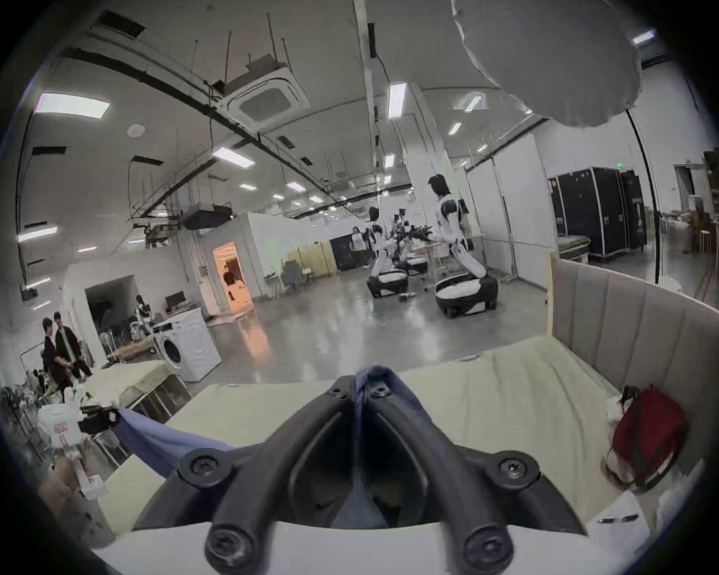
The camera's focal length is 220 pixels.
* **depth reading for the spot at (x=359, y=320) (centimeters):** 309
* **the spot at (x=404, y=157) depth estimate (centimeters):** 508
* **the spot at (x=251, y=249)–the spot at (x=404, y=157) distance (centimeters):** 547
